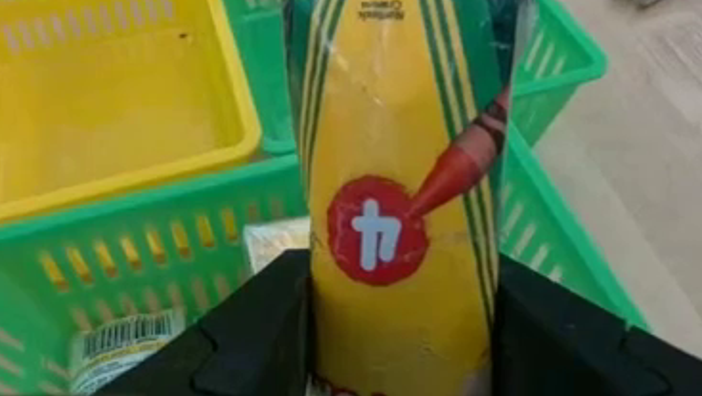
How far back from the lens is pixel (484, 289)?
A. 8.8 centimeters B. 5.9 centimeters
A. 8.8 centimeters
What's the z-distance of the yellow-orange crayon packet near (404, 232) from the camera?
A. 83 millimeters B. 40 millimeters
A. 83 millimeters
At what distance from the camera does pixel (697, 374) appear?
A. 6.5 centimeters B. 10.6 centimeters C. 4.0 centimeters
A. 6.5 centimeters
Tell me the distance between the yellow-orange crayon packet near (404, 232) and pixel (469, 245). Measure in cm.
0.9 centimeters
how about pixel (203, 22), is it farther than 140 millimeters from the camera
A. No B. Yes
B. Yes
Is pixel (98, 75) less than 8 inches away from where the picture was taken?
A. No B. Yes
A. No
